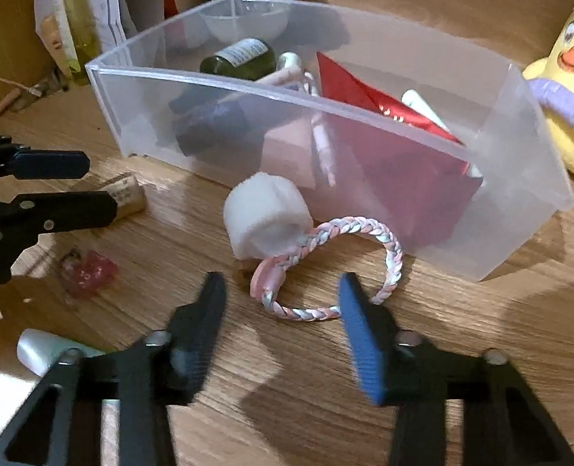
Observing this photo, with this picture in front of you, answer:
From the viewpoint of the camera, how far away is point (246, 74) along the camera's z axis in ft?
0.671

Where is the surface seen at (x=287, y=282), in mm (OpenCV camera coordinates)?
(1, 24, 146)

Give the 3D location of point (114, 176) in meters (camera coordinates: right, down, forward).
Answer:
(-0.122, -0.038, 0.188)

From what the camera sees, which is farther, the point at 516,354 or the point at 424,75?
the point at 424,75

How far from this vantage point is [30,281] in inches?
5.45

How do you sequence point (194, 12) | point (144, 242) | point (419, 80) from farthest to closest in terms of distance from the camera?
point (419, 80) > point (194, 12) > point (144, 242)

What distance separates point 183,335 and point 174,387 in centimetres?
1.7

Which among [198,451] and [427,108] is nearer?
[198,451]

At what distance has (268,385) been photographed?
117mm

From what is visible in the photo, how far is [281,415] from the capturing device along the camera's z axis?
0.110 m

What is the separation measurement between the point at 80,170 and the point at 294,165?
143 millimetres

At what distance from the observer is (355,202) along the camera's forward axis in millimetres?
139

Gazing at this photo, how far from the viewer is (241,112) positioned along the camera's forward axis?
0.122 meters

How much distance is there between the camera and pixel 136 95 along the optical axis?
0.142m

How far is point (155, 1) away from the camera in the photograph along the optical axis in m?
0.229

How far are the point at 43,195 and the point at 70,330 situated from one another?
2.86 inches

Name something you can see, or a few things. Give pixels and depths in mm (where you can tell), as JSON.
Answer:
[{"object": "tan eraser", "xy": [129, 190], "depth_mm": 165}, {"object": "white roll", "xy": [266, 215], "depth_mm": 122}, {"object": "clear plastic bin", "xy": [526, 185]}, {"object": "pink clip", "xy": [87, 271], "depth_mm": 144}, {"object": "pink-and-white braided ring", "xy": [388, 259]}, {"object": "white tube", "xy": [40, 352], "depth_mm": 104}]

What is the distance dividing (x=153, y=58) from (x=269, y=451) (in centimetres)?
24.3
